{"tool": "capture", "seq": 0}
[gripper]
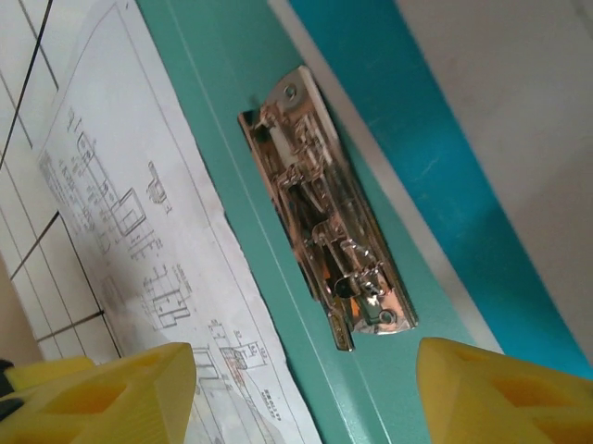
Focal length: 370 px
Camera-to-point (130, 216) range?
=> About 9.5 inches from the camera.
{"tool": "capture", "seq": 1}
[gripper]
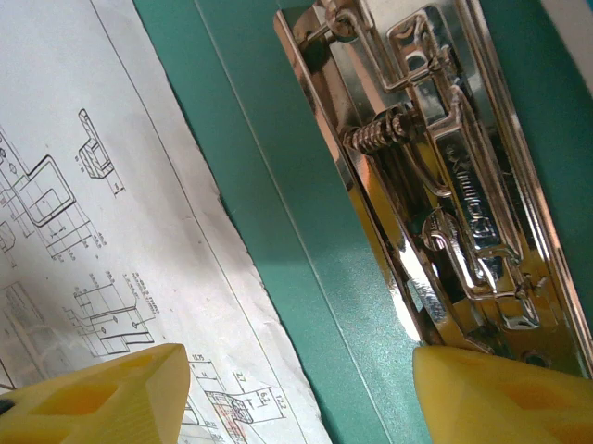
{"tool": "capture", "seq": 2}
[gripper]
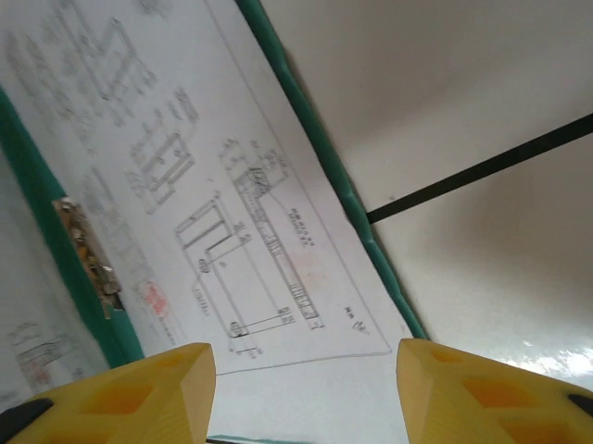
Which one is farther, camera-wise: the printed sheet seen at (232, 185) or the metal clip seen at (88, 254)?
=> The metal clip is the farther one.
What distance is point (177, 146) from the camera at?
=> Looks like 6.7 inches.
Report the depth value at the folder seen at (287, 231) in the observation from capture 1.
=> 3.9 inches.
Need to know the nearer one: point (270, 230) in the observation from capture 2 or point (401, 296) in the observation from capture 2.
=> Point (401, 296) in the observation from capture 2 is the nearer one.
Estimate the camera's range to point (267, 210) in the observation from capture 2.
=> It's 5.8 inches away.
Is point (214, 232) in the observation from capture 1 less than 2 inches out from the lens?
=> no
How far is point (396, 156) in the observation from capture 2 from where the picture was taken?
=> Approximately 4.3 inches.
